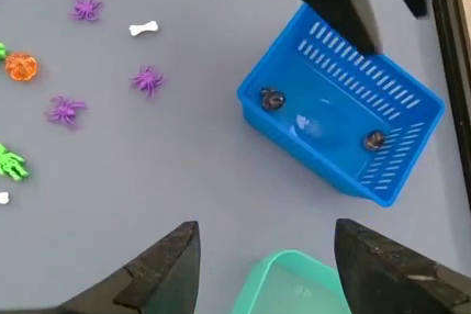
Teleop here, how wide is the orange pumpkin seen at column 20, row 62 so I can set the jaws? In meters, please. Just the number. 0.024
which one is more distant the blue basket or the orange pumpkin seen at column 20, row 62 blue basket
